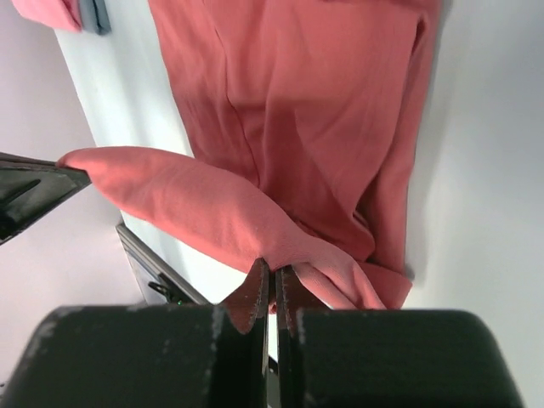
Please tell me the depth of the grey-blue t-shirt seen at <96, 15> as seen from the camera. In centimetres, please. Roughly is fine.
39 centimeters.
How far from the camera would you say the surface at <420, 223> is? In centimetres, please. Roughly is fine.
24 centimeters.
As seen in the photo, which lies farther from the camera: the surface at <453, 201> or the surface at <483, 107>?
The surface at <453, 201>.
